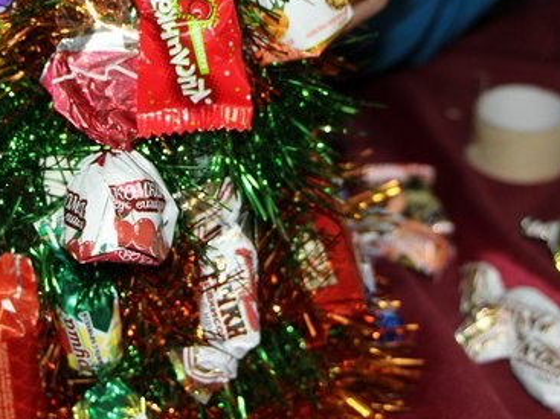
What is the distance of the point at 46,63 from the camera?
55 cm

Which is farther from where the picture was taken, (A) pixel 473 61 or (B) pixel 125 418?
(A) pixel 473 61

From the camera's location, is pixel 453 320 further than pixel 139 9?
Yes

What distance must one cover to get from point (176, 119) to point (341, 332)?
187mm

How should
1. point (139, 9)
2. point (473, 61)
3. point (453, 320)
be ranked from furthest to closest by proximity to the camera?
point (473, 61) → point (453, 320) → point (139, 9)

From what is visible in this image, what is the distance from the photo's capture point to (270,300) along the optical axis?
62 centimetres

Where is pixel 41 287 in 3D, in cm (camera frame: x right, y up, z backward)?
(-12, -4, -58)

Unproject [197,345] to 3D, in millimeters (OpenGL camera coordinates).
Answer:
(-42, -69, -588)

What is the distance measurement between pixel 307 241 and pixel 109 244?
0.13 m

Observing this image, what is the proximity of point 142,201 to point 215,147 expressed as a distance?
57 mm

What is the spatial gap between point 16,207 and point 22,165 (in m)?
0.02

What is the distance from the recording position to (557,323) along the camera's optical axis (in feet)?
2.41

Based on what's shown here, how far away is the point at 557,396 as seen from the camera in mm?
692

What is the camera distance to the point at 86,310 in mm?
565

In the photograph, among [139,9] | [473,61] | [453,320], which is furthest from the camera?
[473,61]

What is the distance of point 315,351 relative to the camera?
0.64 meters

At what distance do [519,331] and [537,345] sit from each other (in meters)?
0.02

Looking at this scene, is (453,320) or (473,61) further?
(473,61)

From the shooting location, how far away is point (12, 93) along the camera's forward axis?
0.57 m

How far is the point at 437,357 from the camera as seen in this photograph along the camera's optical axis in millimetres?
721

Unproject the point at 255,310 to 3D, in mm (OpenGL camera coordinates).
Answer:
(-12, -51, -586)

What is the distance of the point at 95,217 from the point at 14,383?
0.38 ft

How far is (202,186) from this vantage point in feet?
1.88
